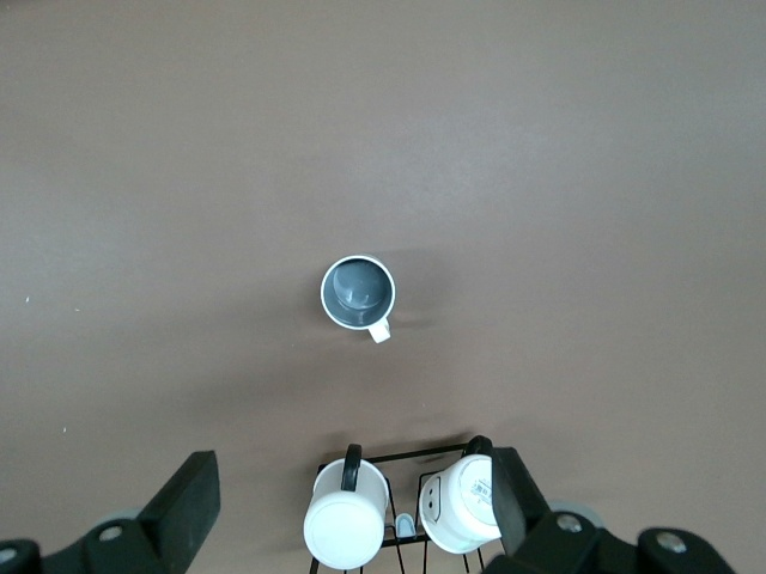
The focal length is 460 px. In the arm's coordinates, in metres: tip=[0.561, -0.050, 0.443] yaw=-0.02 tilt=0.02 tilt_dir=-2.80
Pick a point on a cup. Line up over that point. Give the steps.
Cup: at (357, 292)
Going straight down, the gripper lands at: (380, 294)
Error right in the image ≈ -0.031 m
Error up in the image ≈ 0.001 m
Image right, in the arm's axes = (cos(yaw), sin(yaw)) = (cos(-0.02), sin(-0.02)) = (1.000, -0.020)
Image up, in the arm's axes = (-sin(yaw), cos(yaw)) = (0.020, 1.000)
Move = error right × image right + error up × image up = -0.031 × (1.000, -0.020) + 0.001 × (0.020, 1.000) = (-0.031, 0.002) m
Goal = tip + move = (0.561, -0.050) + (-0.031, 0.002) = (0.530, -0.048) m
Length of the move = √((-0.031)² + 0.002²) = 0.031 m
Lined up already (within 0.02 m)? 0.031 ≥ 0.02, so no
